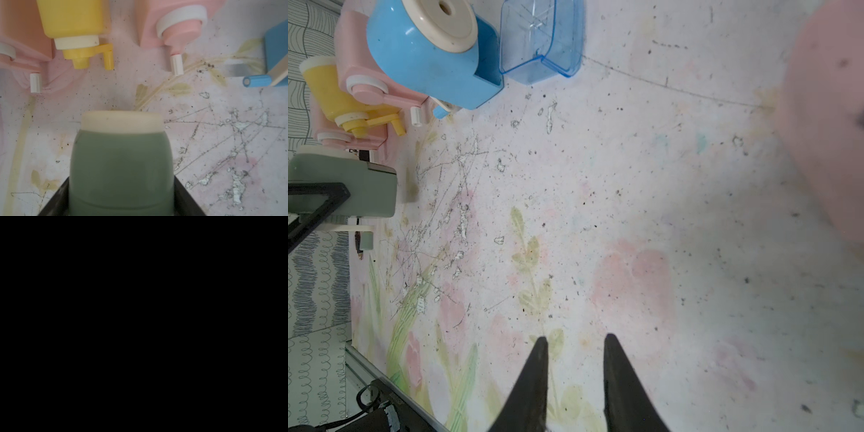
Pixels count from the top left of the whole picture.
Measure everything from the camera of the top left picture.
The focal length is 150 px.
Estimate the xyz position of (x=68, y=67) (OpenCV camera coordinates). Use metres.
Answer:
(-0.090, -0.045, 0.162)

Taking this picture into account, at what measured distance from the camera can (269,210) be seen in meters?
0.19

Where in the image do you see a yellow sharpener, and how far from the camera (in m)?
(72, 6), 0.086 m

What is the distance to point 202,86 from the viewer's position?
17.7 cm

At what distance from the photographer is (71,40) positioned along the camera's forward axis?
9.6cm

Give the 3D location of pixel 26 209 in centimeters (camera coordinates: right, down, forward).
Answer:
(-14.3, 11.6, 16.4)

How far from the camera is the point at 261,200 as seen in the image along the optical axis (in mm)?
187

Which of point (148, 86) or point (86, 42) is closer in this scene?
point (86, 42)

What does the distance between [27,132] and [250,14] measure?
0.937 feet

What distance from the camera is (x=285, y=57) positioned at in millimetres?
142

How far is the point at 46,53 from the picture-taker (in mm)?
142

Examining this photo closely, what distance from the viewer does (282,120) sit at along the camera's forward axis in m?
0.18

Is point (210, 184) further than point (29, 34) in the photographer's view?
Yes

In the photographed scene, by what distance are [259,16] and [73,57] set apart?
0.20 metres

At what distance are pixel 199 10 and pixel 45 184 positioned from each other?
0.22 meters

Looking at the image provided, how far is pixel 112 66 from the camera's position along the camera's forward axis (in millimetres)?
159

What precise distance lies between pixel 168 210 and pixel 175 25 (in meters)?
0.10
